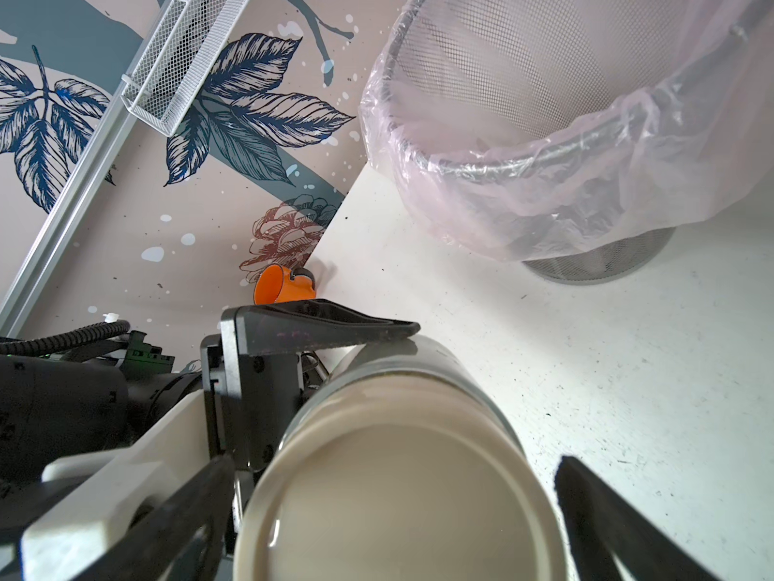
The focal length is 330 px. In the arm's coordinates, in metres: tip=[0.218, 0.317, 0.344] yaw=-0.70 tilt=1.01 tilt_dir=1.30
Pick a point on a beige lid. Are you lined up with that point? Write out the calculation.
Beige lid: at (391, 507)
Spot straight below the gripper: (393, 473)
Gap right in the image ≈ 0.007 m
Gap up in the image ≈ -0.006 m
Image right, in the arm's axes = (cos(yaw), sin(yaw)) = (cos(-0.70), sin(-0.70)) = (0.765, -0.644)
Image up, in the arm's axes = (-sin(yaw), cos(yaw)) = (0.644, 0.765)
Move = gap right · image right + gap up · image up = 0.007 · (0.765, -0.644) + (-0.006) · (0.644, 0.765) = (0.001, -0.009) m
New position = tip + move = (0.218, 0.317) + (0.001, -0.009) = (0.219, 0.308) m
Length of the move = √(0.001² + (-0.009)²) = 0.009 m
Lined up (within 0.02 m)? 0.009 < 0.02, so yes
